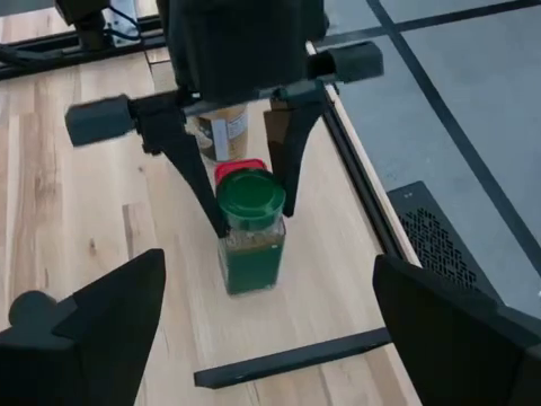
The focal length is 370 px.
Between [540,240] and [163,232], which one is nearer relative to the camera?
[163,232]

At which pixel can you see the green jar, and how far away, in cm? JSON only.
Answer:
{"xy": [249, 230], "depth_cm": 23.2}

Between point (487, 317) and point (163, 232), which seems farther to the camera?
point (163, 232)

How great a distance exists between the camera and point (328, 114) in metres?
0.602

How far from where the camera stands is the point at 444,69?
1916 millimetres

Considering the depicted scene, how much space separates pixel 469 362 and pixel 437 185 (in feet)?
5.463

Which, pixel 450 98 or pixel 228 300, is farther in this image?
pixel 450 98

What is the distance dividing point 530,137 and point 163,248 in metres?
1.825

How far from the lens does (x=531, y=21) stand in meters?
2.099

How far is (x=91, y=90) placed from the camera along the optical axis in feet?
2.129

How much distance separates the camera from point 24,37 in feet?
2.287

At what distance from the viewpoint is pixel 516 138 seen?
5.685ft

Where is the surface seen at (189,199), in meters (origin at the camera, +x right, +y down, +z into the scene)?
(-0.090, -0.004, 0.401)

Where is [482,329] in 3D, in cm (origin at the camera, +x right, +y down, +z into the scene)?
(3.8, 2.3, 6.9)

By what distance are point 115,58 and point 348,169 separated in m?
0.495

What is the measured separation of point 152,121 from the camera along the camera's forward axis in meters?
0.190

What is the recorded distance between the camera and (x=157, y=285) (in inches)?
3.72

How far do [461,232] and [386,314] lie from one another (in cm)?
157.6
